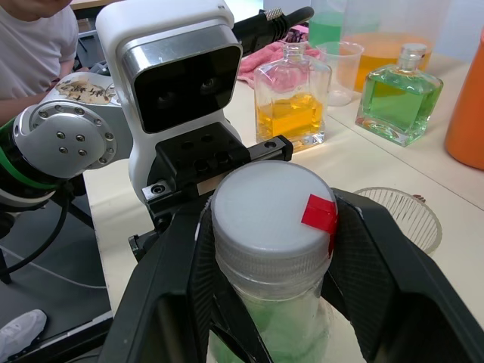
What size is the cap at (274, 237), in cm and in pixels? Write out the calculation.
Real size ≈ 4.4 cm
Endpoints: (274, 161), (274, 298)
Size in the image = 298 − 161 = 137 px
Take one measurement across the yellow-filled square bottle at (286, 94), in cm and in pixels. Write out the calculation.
Real size ≈ 9.6 cm
Endpoints: (255, 91), (326, 99)
Size in the image = √((326 − 255)² + (99 − 91)²) = 71 px
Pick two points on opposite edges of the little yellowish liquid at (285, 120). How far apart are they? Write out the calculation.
Real size ≈ 9.3 cm
Endpoints: (257, 121), (322, 119)
Size in the image = √((322 − 257)² + (121 − 119)²) = 65 px
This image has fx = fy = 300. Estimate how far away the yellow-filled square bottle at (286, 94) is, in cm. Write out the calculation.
Distance = focal length × real size ÷ size in the image = 300 × 9.6 ÷ 71 = 40.6 cm
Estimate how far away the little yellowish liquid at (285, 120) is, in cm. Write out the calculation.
Distance = focal length × real size ÷ size in the image = 300 × 9.3 ÷ 65 = 42.9 cm
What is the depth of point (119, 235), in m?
0.333
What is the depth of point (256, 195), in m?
0.091
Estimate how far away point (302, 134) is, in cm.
41.8
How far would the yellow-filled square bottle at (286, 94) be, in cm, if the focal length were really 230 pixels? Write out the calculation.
Distance = focal length × real size ÷ size in the image = 230 × 9.6 ÷ 71 = 31.1 cm
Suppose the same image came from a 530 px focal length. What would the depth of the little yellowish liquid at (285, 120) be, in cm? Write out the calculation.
Distance = focal length × real size ÷ size in the image = 530 × 9.3 ÷ 65 = 75.8 cm
